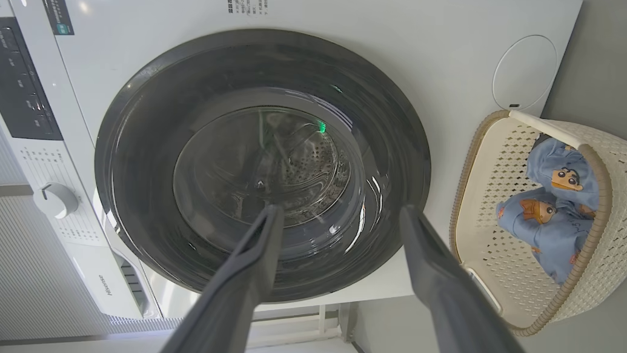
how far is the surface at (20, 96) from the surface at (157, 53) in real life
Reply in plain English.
The distance separating the surface at (157, 53) and the surface at (20, 96) is roughly 174 millimetres.
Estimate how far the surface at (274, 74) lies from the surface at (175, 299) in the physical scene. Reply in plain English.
The real-world distance between the surface at (175, 299) and the surface at (274, 74) is approximately 460 millimetres.
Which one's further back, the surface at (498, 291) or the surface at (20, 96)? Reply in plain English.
Of the surface at (498, 291) and the surface at (20, 96), the camera is farther from the surface at (498, 291).
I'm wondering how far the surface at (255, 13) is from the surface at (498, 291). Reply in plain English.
Going straight from the surface at (498, 291) to the surface at (255, 13) covers 521 millimetres.
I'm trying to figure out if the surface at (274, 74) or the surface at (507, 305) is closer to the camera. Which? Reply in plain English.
In the comparison between the surface at (274, 74) and the surface at (507, 305), the closer to the camera is the surface at (274, 74).
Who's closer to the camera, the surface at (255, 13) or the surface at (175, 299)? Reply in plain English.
Of the surface at (255, 13) and the surface at (175, 299), the camera is closer to the surface at (255, 13).
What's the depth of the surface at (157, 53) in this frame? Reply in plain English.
The picture puts the surface at (157, 53) at a depth of 360 millimetres.
